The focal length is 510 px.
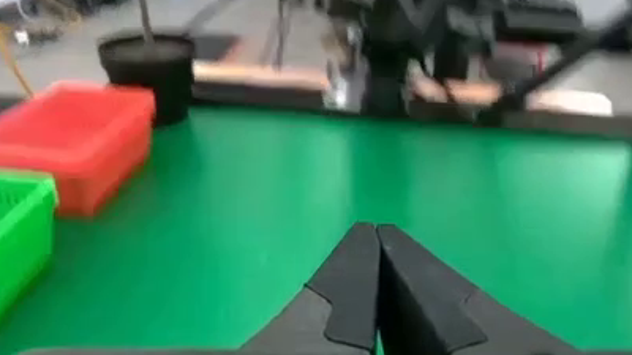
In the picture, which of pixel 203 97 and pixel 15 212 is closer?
pixel 15 212

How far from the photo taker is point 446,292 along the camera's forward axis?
0.07 metres

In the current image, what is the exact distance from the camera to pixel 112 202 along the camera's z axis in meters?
0.51

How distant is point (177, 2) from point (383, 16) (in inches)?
155.73

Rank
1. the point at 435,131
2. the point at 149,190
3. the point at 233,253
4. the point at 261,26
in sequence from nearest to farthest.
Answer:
the point at 233,253 → the point at 149,190 → the point at 435,131 → the point at 261,26

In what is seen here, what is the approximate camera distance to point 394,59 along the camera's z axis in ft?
2.23

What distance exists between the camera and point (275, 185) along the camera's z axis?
0.56m

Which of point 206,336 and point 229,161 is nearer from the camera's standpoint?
point 206,336

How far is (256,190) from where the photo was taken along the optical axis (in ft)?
1.79

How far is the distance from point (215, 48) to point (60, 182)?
2897 mm

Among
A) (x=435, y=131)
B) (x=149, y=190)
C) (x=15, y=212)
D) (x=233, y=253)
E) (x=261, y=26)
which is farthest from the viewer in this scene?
(x=261, y=26)

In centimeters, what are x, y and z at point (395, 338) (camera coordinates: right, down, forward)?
(1.3, 2.6, 8.2)

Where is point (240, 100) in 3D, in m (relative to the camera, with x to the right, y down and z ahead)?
(-0.106, -0.110, 0.725)

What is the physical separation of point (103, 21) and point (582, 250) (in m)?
4.14

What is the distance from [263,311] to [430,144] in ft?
1.16

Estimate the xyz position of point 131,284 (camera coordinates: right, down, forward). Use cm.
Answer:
(-14.8, 8.6, 41.6)

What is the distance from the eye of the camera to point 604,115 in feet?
2.39

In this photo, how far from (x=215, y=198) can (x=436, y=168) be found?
26.0 centimetres

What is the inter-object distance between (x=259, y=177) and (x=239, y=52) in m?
2.70

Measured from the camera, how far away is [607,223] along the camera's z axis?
52.2 centimetres

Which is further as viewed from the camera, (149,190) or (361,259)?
(149,190)

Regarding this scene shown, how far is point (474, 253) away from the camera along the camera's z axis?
0.47 metres

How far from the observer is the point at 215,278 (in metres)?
0.43
